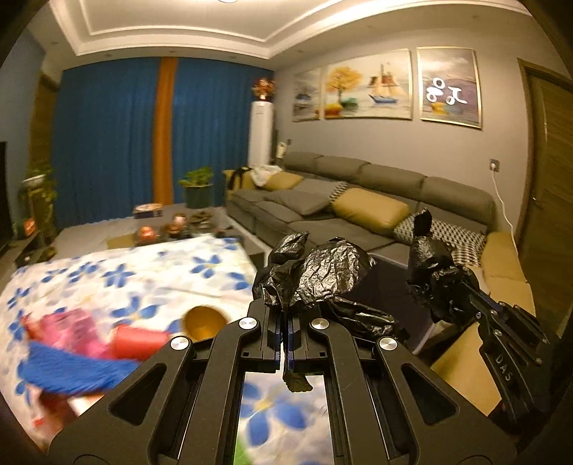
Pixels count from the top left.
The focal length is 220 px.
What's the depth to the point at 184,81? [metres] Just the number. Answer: 2.43
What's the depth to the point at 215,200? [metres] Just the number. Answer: 3.29
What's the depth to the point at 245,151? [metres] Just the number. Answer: 3.35
